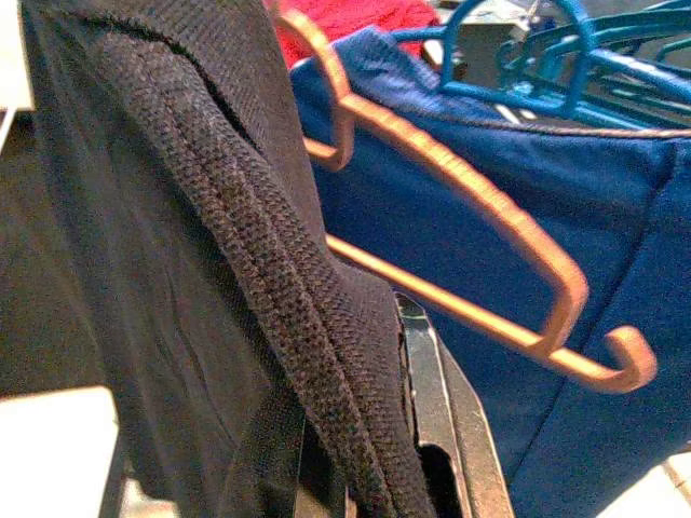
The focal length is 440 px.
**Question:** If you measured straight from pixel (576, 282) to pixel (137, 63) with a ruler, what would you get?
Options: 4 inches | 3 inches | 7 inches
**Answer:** 7 inches

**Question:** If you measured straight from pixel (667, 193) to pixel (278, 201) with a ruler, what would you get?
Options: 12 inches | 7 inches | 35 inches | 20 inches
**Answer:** 7 inches

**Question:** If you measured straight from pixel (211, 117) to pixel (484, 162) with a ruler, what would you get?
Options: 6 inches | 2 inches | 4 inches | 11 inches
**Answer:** 6 inches

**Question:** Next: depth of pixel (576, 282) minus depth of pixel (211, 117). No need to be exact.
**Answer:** 5 inches

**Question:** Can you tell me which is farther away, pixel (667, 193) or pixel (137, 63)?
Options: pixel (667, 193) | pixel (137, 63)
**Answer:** pixel (667, 193)

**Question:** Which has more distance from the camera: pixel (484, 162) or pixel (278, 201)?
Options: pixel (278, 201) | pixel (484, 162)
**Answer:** pixel (484, 162)

